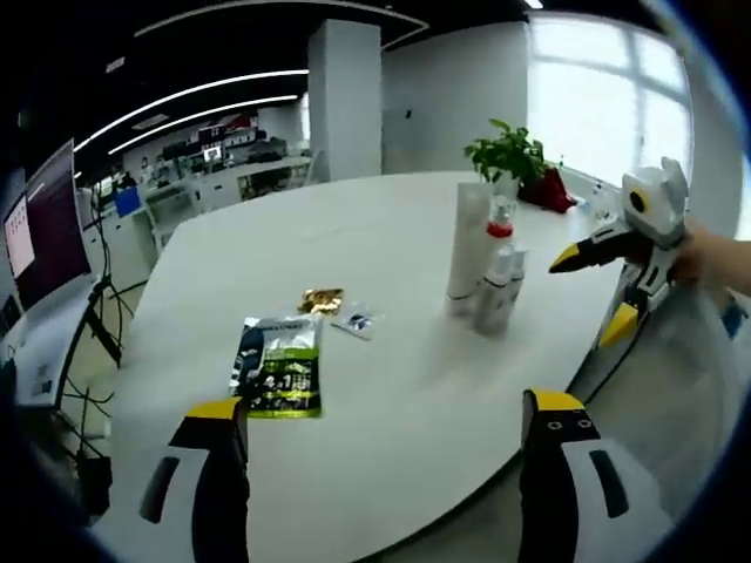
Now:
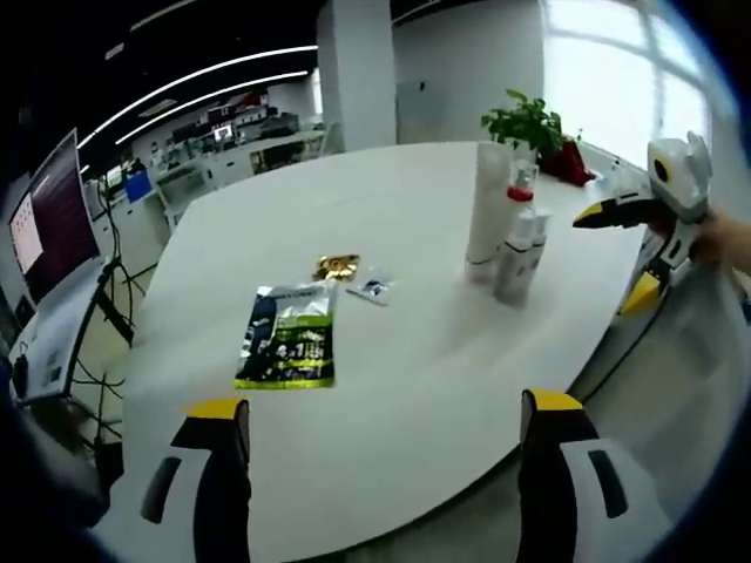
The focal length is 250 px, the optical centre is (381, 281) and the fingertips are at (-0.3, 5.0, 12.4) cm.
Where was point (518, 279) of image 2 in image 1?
[497, 312]
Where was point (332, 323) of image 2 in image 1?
[318, 356]
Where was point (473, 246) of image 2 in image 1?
[453, 282]
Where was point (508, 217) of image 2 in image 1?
[487, 254]
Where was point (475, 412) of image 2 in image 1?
[460, 439]
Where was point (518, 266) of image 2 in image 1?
[497, 300]
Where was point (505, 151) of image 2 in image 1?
[485, 190]
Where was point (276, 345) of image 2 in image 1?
[264, 376]
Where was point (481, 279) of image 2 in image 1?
[462, 313]
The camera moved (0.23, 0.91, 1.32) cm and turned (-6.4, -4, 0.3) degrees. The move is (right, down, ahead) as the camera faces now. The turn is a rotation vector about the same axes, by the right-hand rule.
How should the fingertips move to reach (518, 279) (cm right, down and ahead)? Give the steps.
Match in image 1: (497, 312)
Lens distortion: too large to triangulate
Depth ≈ 27.6 cm
Right of the camera ≈ 16.9 cm
Down from the camera ≈ -0.2 cm
From the fingertips = (right, down, depth) − fingertips = (16.9, -0.2, 27.6) − (-0.3, 5.0, 12.4) = (17.2, -5.2, 15.2) cm
Would closing now pinch that exact spot? no
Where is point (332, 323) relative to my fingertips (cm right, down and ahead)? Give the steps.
Match in image 1: (318, 356)
Lens distortion: small
With the camera's turn undone = (318, 356) rotated by (6.4, 4, -0.3) degrees = (338, 326)
Parallax in x = 338 − 332 = 6 px, too small to triangulate
Depth ≈ 29.2 cm
Right of the camera = (x − centre x) × depth / focal length = (332 − 381) × 29.2 / 250 = -5.7 cm
Down from the camera = (y − centre y) × depth / focal length = (323 − 281) × 29.2 / 250 = 4.9 cm
From the fingertips = (right, down, depth) − fingertips = (-5.7, 4.9, 29.2) − (-0.3, 5.0, 12.4) = (-5.4, -0.1, 16.8) cm
Would closing now pinch that exact spot? no
